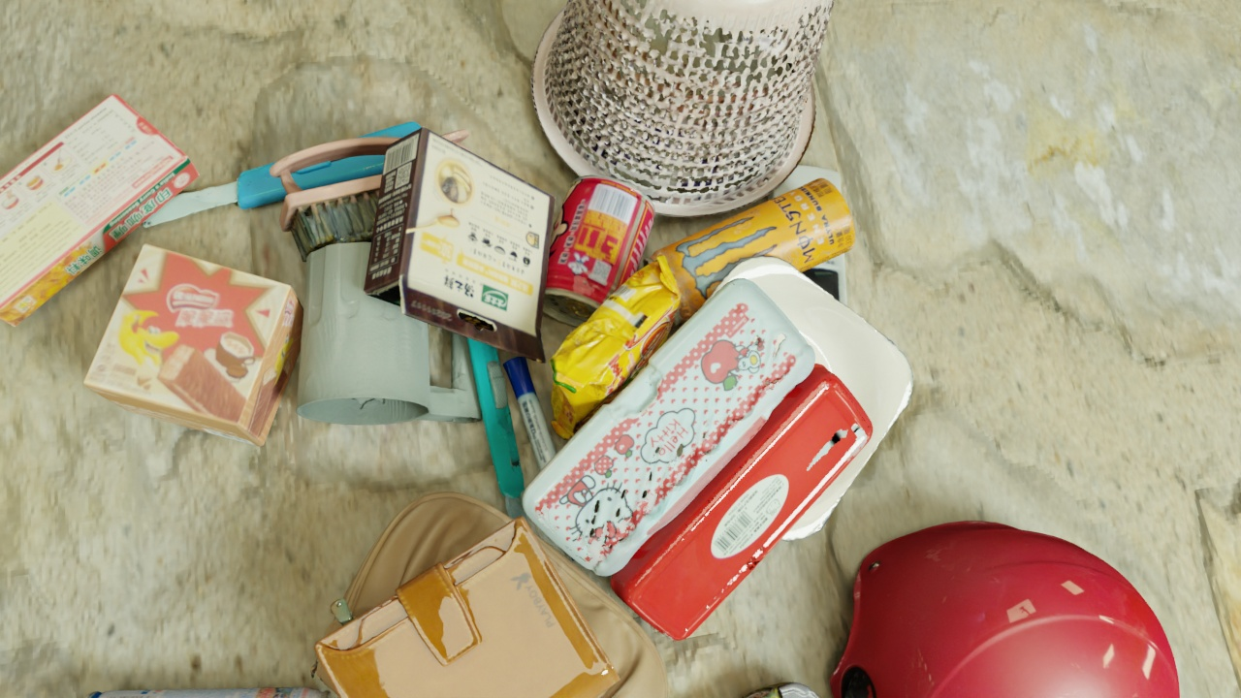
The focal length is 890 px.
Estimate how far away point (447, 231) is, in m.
0.543
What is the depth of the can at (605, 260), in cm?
63.3
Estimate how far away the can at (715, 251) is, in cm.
64.4
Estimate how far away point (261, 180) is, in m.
0.627
